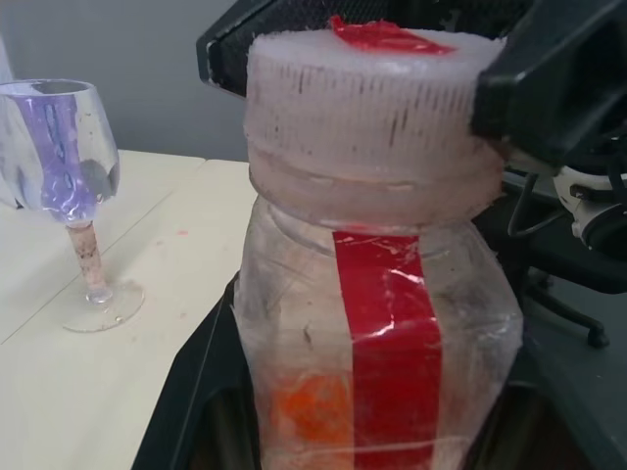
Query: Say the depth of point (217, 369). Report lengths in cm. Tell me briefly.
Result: 5.9 cm.
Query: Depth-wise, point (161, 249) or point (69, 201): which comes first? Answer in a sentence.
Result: I'd say point (69, 201).
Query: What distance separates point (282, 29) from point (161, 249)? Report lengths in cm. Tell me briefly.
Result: Best guess: 37.5 cm.
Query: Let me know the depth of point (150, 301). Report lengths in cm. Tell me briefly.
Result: Approximately 33.4 cm.
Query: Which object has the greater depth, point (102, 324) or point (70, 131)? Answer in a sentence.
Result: That would be point (102, 324).
